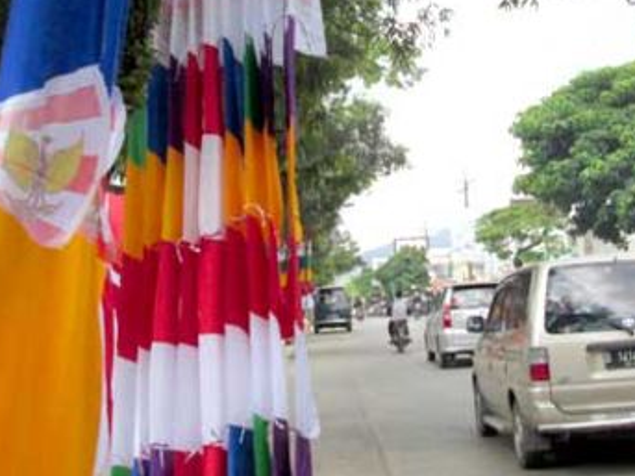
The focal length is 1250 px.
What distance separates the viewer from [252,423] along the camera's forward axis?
3968mm

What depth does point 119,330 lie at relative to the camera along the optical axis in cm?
408

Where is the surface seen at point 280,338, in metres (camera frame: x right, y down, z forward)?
(-0.12, 0.32, 4.02)

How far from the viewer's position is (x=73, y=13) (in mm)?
2288

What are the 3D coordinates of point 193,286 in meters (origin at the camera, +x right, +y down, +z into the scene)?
(-0.38, 0.15, 3.96)

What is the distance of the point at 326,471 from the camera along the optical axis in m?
12.2

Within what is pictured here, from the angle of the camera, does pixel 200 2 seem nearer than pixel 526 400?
Yes

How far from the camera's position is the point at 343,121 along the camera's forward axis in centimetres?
2790

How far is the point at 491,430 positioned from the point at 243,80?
10.5 meters

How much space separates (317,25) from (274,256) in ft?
2.69

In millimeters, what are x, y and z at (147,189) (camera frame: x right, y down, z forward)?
(-549, -157, 4119)

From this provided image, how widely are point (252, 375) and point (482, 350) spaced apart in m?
9.70

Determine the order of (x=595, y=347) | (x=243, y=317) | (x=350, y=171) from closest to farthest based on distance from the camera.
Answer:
(x=243, y=317) → (x=595, y=347) → (x=350, y=171)

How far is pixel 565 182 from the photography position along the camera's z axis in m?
35.6

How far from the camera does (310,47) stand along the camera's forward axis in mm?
4158

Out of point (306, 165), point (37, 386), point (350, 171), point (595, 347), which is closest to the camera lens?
point (37, 386)

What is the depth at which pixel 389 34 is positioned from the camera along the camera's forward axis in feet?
42.2

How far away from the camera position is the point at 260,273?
3952mm

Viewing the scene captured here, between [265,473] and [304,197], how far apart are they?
2513 cm

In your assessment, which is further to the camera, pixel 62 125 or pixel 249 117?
pixel 249 117

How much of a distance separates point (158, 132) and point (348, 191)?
2832 centimetres

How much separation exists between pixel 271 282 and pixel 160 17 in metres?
0.97
